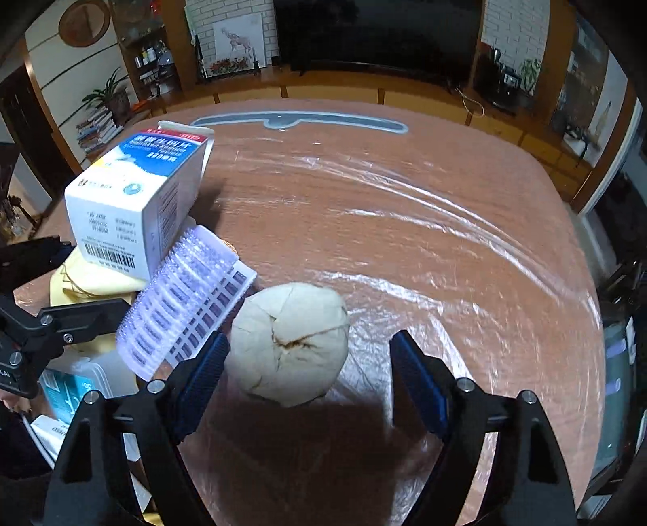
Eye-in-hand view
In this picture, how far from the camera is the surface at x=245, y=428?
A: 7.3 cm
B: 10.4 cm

B

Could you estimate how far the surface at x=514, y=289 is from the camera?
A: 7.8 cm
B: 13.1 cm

B

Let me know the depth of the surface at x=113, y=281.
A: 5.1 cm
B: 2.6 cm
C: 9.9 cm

C

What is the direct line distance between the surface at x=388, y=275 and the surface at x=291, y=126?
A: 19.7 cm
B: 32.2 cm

A

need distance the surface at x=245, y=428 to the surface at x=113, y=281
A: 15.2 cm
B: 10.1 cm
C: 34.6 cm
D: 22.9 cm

B

